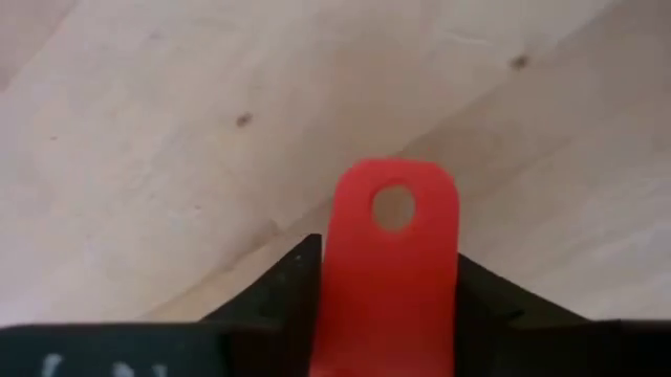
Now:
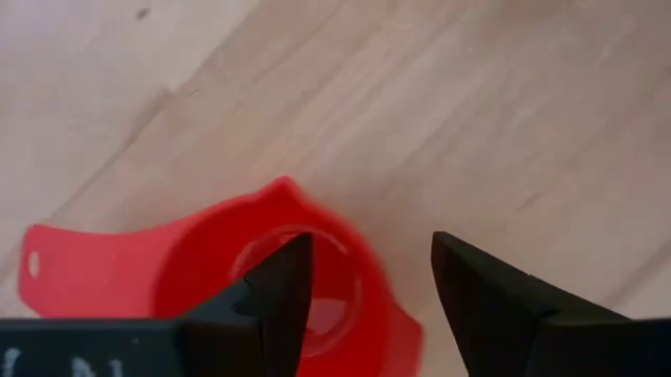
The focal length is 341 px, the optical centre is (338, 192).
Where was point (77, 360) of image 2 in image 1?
on the gripper
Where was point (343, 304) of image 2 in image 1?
out of view
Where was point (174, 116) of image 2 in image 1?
hidden
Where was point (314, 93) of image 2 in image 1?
hidden
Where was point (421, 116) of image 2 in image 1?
hidden
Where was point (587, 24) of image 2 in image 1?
out of view
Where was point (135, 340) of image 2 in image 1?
on the gripper
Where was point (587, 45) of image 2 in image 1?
out of view
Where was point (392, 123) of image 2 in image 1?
hidden
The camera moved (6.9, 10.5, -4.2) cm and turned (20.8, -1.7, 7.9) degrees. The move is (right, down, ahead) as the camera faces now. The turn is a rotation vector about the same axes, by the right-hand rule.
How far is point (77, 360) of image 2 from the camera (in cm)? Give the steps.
Same point in image 1: it moves with the camera, so can't triangulate
Estimated depth ≈ 3.6 cm
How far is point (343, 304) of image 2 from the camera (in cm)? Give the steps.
Same point in image 1: out of view, so can't triangulate
Estimated depth ≈ 14.0 cm
